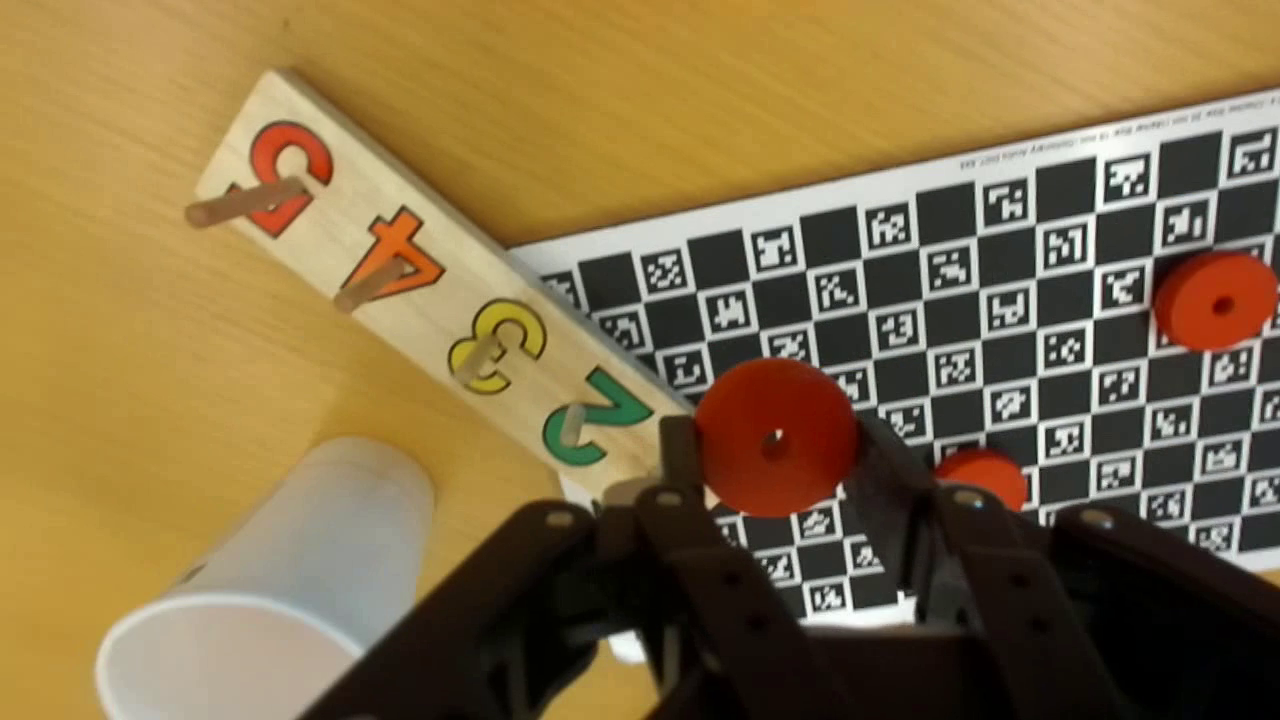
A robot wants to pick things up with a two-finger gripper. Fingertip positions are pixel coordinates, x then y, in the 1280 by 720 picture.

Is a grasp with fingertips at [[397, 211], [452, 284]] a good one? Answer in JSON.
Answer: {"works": false, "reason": "misses"}

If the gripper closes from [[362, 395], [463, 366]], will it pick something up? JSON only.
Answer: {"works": false, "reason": "misses"}

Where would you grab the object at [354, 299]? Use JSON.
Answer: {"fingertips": [[346, 245], [401, 316]]}

